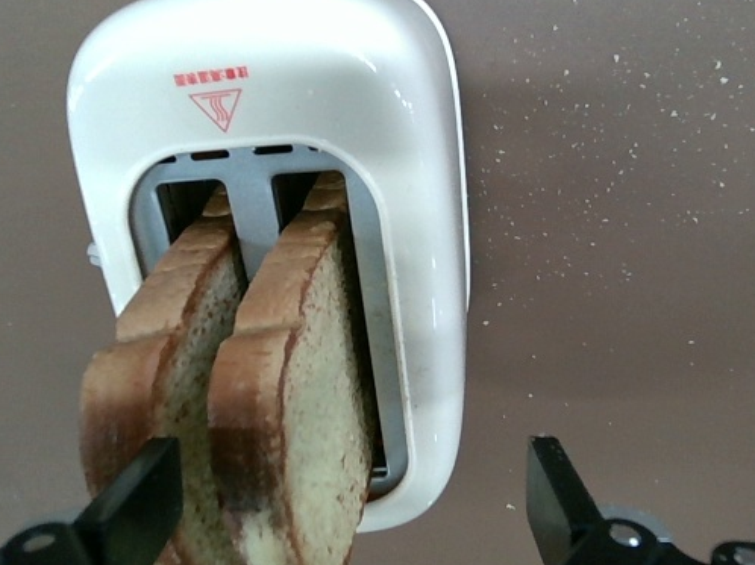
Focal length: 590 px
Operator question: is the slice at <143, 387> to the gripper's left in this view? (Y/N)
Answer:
Y.
